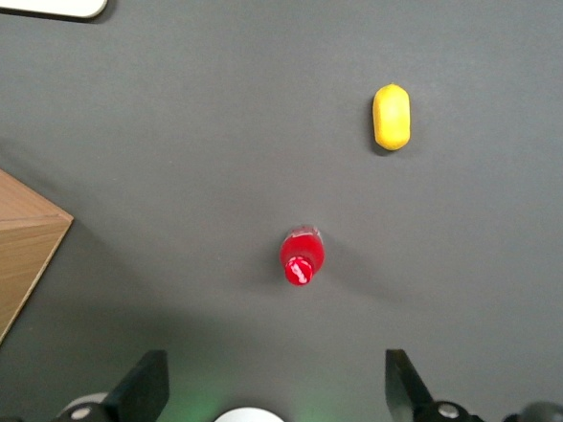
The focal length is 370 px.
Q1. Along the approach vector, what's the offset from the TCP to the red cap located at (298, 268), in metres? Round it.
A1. around 0.20 m

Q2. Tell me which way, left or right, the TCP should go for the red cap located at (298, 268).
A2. right

